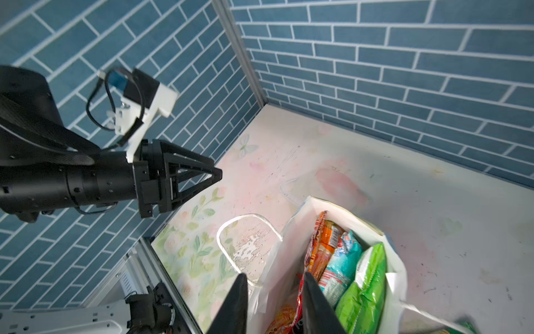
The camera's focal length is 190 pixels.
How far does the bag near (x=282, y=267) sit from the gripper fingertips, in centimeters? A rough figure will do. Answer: 23 centimeters.
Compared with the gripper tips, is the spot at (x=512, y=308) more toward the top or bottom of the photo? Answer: Bottom.
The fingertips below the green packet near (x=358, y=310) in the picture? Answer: No.
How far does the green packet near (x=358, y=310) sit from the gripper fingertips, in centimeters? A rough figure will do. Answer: 25 centimeters.
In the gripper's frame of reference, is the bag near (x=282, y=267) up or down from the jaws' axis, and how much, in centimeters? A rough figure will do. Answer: Down 18 centimeters.
